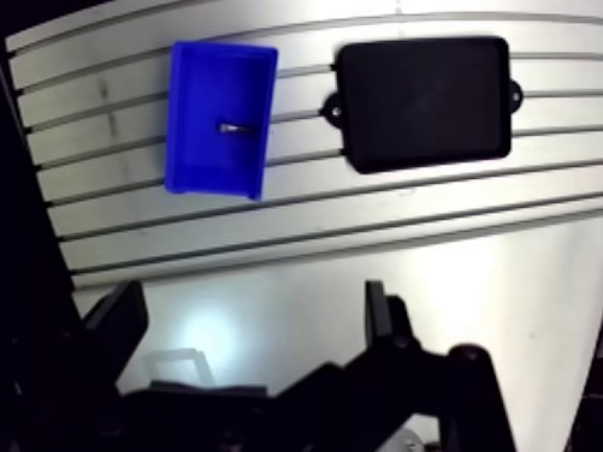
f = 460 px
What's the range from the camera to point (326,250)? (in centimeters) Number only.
58.1
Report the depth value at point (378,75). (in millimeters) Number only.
491
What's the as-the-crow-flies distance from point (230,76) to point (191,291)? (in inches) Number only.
10.7
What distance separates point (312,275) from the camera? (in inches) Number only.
22.9
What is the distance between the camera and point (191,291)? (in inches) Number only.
22.9
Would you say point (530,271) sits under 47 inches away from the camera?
Yes.
